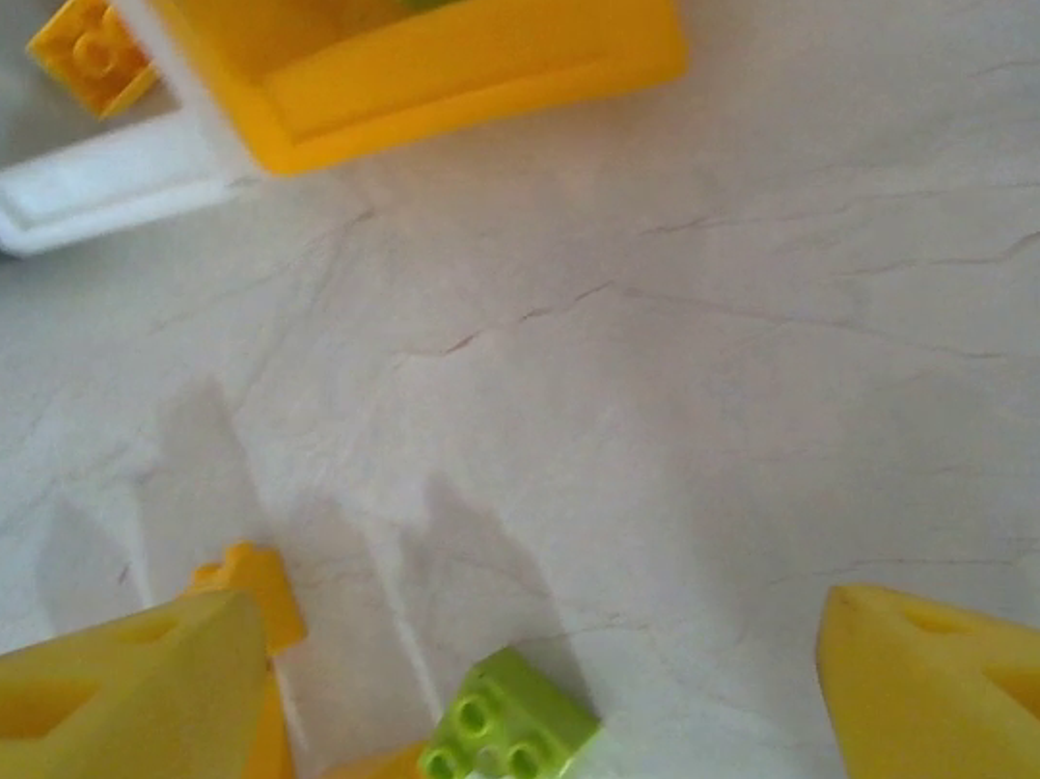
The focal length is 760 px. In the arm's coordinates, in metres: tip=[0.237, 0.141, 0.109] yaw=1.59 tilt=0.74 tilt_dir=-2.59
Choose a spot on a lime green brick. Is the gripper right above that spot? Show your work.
Lime green brick: pixel (506, 743)
Going straight down, the gripper lands at: (709, 546)
Error right in the picture ≈ -0.045 m
Error up in the picture ≈ -0.045 m
Picture right, in the arm's axes = (cos(yaw), sin(yaw)) = (cos(1.59), sin(1.59)) = (-0.019, 1.000)
Picture up, in the arm's axes = (-sin(yaw), cos(yaw)) = (-1.000, -0.019)
Move = error right × picture right + error up × picture up = -0.045 × (-0.019, 1.000) + (-0.045) × (-1.000, -0.019) = (0.046, -0.044) m
Goal = tip + move = (0.237, 0.141) + (0.046, -0.044) = (0.283, 0.097) m
Length of the move = √(0.046² + (-0.044)²) = 0.064 m
Lined up (within 0.02 m)? 0.064 ≥ 0.02, so no
